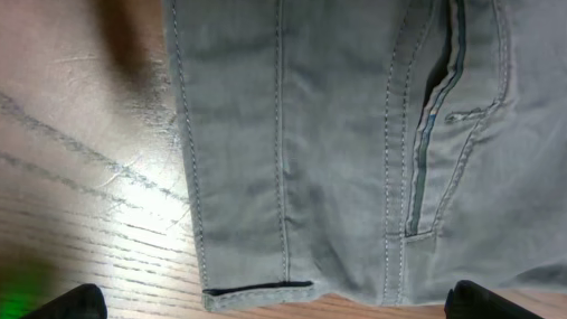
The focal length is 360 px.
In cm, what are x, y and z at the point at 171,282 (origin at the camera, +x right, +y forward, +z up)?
(-5.7, 18.1, -6.2)

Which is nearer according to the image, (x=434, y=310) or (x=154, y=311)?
(x=154, y=311)

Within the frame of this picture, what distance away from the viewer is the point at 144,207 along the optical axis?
0.159m

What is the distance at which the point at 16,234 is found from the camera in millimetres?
149

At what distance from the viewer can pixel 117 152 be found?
0.146 meters

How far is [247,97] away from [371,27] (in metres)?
0.055

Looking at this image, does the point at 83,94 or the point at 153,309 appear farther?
the point at 153,309

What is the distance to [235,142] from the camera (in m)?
0.154

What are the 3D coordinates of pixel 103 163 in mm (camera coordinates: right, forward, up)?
(-73, 146, -2)

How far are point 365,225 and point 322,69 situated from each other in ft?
0.271

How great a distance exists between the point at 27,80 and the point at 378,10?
0.429ft

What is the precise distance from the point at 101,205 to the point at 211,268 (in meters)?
0.060

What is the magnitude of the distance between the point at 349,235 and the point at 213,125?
89mm

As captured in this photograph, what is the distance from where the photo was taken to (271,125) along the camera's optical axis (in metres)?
0.154

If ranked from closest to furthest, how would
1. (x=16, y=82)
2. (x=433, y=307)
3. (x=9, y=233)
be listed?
(x=16, y=82) < (x=9, y=233) < (x=433, y=307)

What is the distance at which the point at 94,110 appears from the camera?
0.449ft

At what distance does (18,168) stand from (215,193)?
0.077m

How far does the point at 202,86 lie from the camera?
141 millimetres

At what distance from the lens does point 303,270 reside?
191mm

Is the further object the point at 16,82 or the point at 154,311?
the point at 154,311

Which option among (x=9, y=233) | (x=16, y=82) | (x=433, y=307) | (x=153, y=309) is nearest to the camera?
(x=16, y=82)

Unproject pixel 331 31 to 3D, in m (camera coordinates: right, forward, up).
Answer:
(0.018, 0.142, 0.049)

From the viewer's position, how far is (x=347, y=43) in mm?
144
